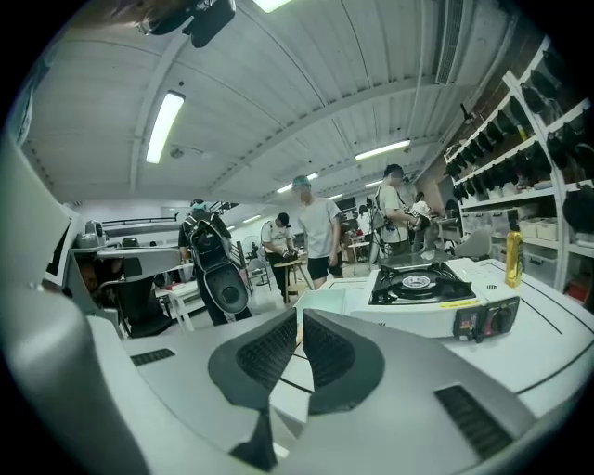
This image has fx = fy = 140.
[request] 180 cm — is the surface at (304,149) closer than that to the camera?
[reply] No
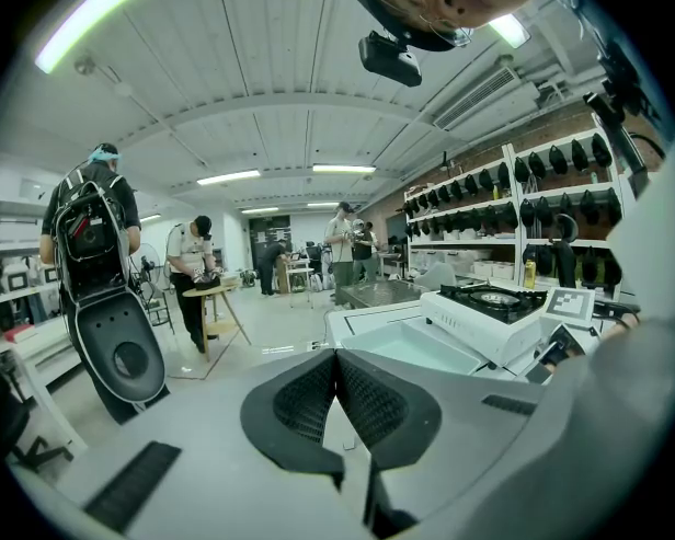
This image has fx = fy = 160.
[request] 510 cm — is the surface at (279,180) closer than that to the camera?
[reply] Yes
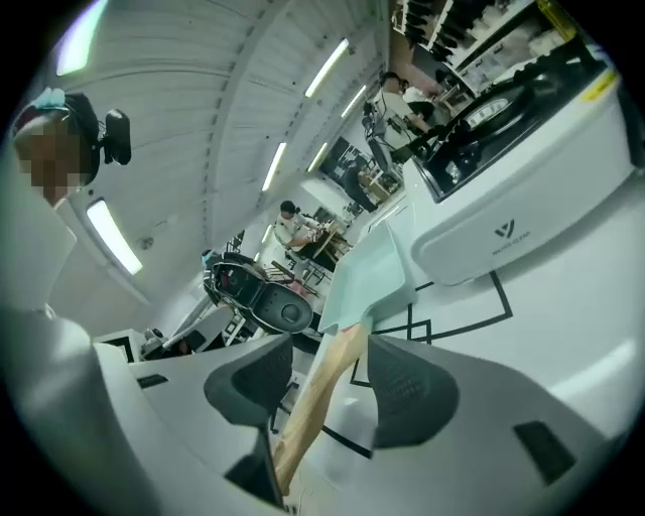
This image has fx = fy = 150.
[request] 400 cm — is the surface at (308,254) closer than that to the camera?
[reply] Yes
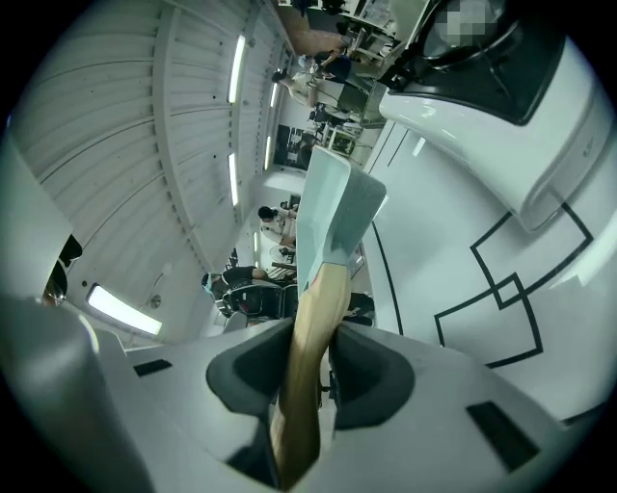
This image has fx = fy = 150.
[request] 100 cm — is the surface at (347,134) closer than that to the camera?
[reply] No
